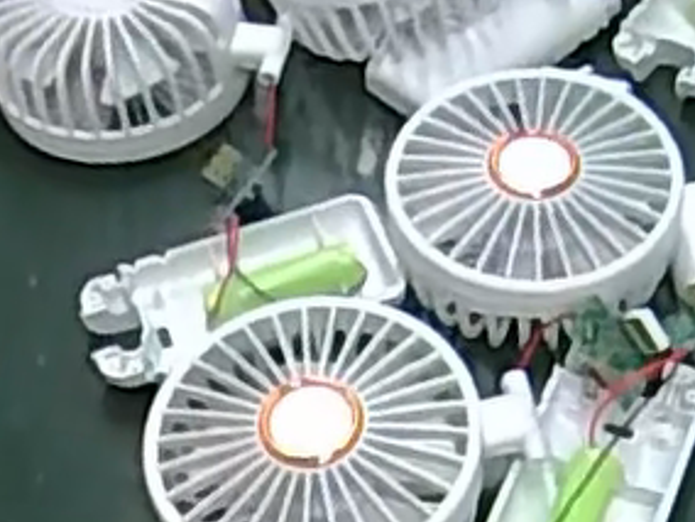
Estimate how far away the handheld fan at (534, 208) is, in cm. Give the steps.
Opposite edges: (383, 202), (682, 202)
Physical size ≈ 9.0 cm
Size in pixels = 682 - 383 = 299 px
Focal length ≈ 1440 px
Distance = focal length × physical size / size in pixels = 1440 × 9.0 / 299 = 43.3 cm
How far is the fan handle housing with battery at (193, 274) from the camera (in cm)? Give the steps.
Opposite edges: (90, 354), (395, 251)
Physical size ≈ 9.9 cm
Size in pixels = √((395 - 90)² + (354 - 251)²) = 322 px
Distance = focal length × physical size / size in pixels = 1440 × 9.9 / 322 = 44.3 cm
